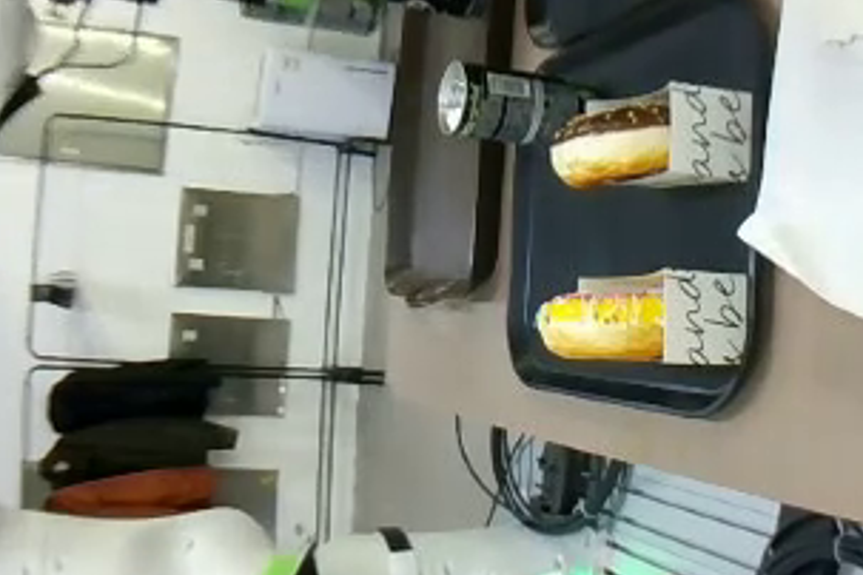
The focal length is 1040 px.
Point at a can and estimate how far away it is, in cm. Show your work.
Pixel: (482, 103)
Endpoints: (505, 141), (517, 71)
Apparent span = √((517 − 505)² + (141 − 71)²) = 71 px
Physical span ≈ 4.7 cm
Distance = focal length × physical span ÷ apparent span = 1040 × 4.7 ÷ 71 = 68.8 cm
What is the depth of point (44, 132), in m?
3.466
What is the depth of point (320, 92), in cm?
368.7
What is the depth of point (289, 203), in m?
3.756
